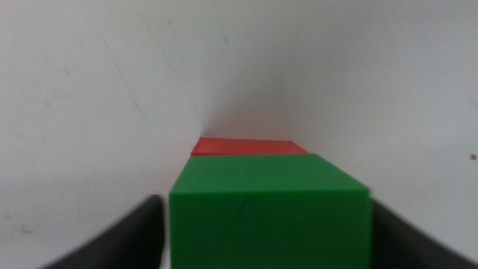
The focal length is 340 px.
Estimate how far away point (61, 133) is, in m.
0.17
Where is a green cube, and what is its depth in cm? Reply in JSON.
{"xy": [271, 211], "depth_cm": 8.7}
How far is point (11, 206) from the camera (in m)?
0.18
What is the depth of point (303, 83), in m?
0.18
